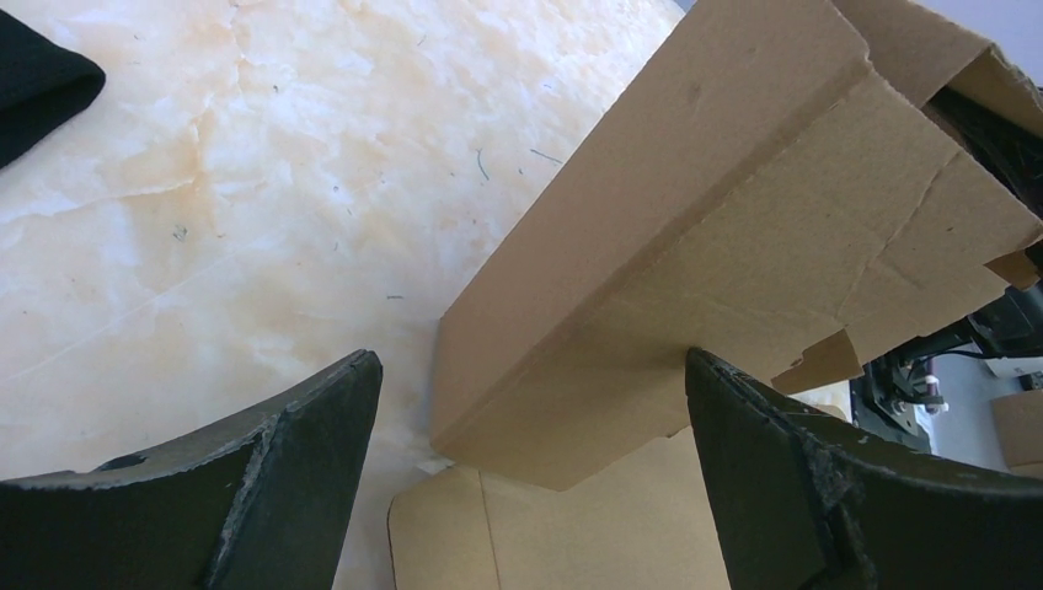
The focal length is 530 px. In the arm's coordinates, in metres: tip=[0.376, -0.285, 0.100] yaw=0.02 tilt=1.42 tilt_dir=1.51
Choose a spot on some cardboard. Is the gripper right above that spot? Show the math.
Cardboard: pixel (773, 226)
Where the gripper would land: (501, 383)
Gap right in the picture ≈ 0.022 m
Gap up in the picture ≈ 0.013 m
Picture right, in the arm's axes = (cos(yaw), sin(yaw)) = (cos(0.02), sin(0.02)) = (1.000, 0.020)
Picture up, in the arm's axes = (-sin(yaw), cos(yaw)) = (-0.020, 1.000)
Move = gap right · picture right + gap up · picture up = 0.022 · (1.000, 0.020) + 0.013 · (-0.020, 1.000) = (0.022, 0.013) m
Target = tip + move = (0.376, -0.285) + (0.022, 0.013) = (0.398, -0.272) m
Length of the move = √(0.022² + 0.013²) = 0.026 m
Lined up (within 0.02 m)? 0.026 ≥ 0.02, so no
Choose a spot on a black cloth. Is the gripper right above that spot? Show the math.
Black cloth: pixel (52, 80)
Where the gripper would land: (501, 383)
Gap right in the picture ≈ -0.148 m
Gap up in the picture ≈ 0.088 m
Picture right, in the arm's axes = (cos(yaw), sin(yaw)) = (cos(0.02), sin(0.02)) = (1.000, 0.020)
Picture up, in the arm's axes = (-sin(yaw), cos(yaw)) = (-0.020, 1.000)
Move = gap right · picture right + gap up · picture up = -0.148 · (1.000, 0.020) + 0.088 · (-0.020, 1.000) = (-0.150, 0.085) m
Target = tip + move = (0.376, -0.285) + (-0.150, 0.085) = (0.226, -0.200) m
Length of the move = √((-0.150)² + 0.085²) = 0.172 m
Lined up (within 0.02 m)? 0.172 ≥ 0.02, so no
